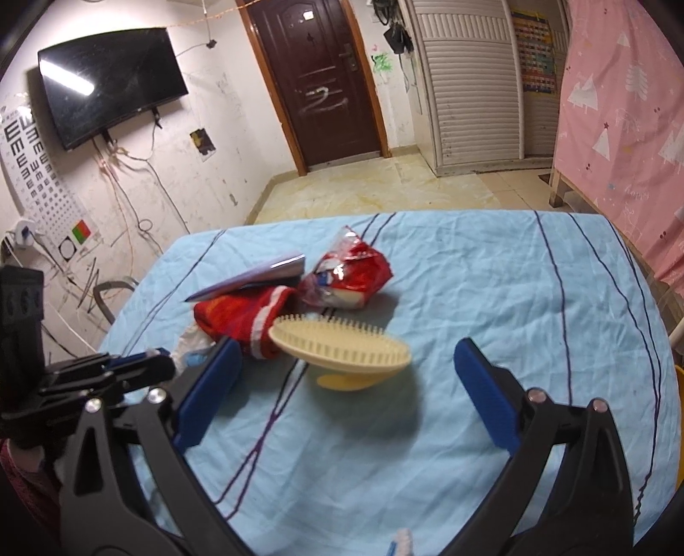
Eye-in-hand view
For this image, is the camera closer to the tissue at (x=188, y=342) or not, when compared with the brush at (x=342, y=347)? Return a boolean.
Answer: false
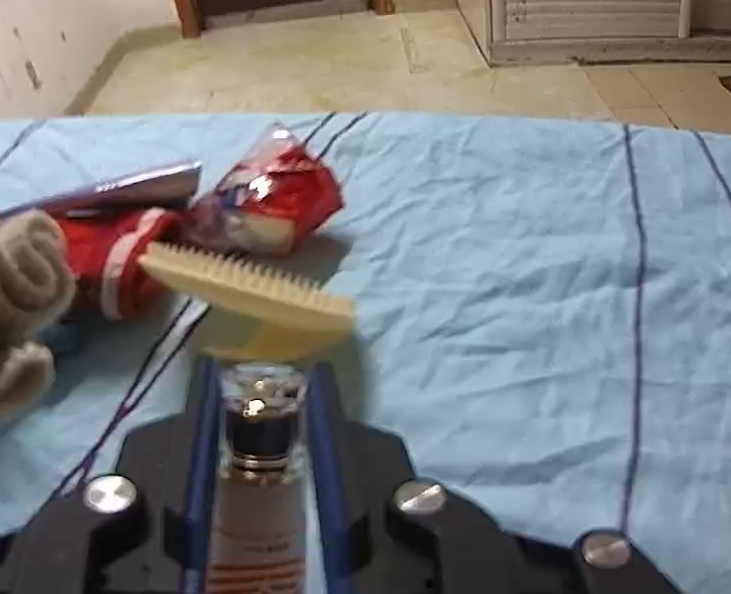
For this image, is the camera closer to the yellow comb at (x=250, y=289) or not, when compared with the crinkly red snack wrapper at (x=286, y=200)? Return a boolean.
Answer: true
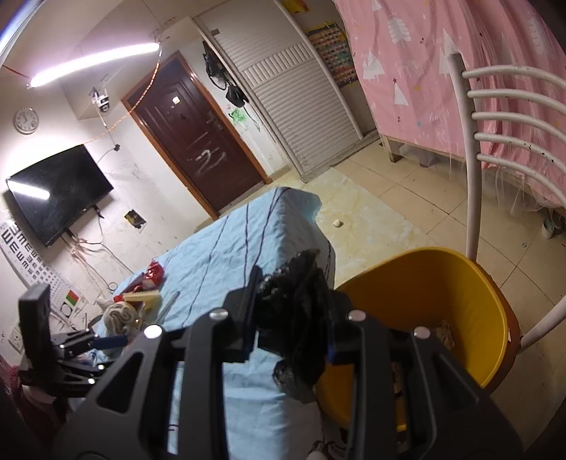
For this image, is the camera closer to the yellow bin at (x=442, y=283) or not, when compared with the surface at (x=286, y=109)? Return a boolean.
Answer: true
